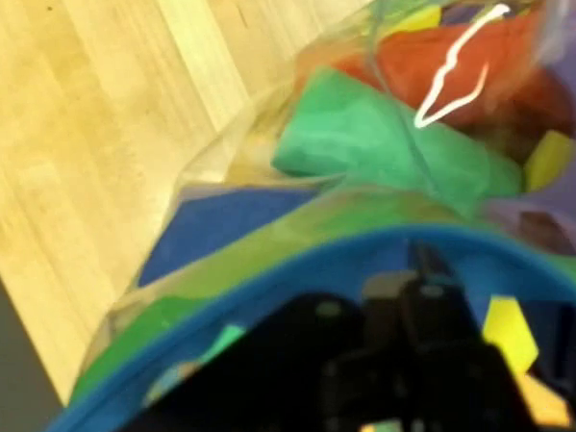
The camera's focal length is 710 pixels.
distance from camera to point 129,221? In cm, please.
~42.9 centimeters
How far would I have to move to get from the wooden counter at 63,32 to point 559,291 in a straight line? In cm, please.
~36.1 centimeters
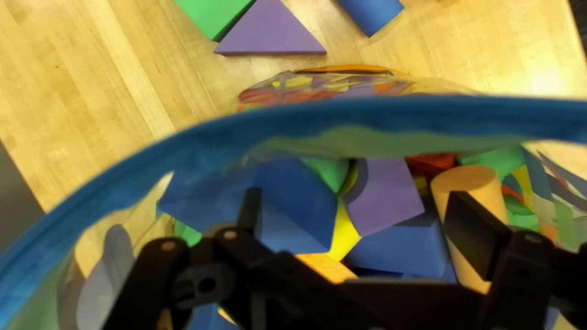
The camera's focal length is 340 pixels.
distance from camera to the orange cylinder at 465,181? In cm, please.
~20.1 centimeters
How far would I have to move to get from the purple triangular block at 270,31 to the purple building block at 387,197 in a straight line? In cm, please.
~19.6 centimeters
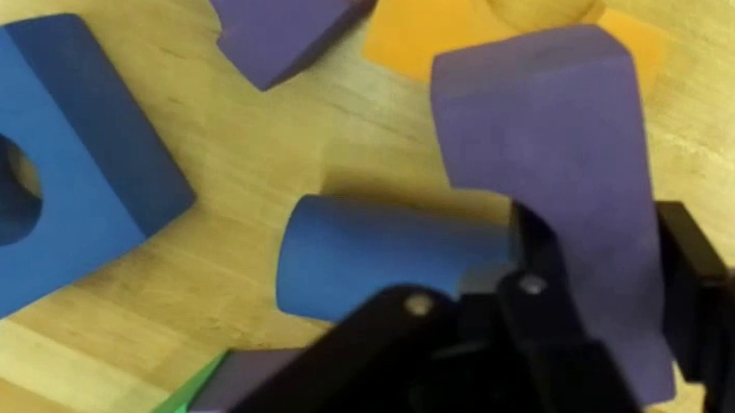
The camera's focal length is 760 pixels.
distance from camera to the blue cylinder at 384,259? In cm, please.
~22.8 centimeters
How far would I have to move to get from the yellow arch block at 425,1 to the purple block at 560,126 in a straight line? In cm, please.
~7.2 centimeters
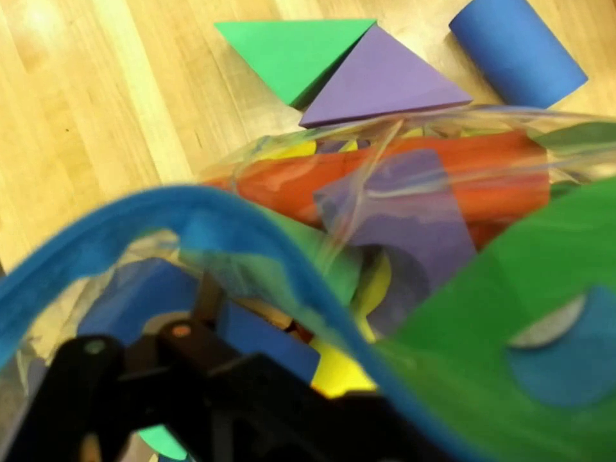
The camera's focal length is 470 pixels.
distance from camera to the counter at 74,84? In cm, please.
~36.6 centimeters
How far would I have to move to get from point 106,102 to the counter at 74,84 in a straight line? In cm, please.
~3.2 centimeters
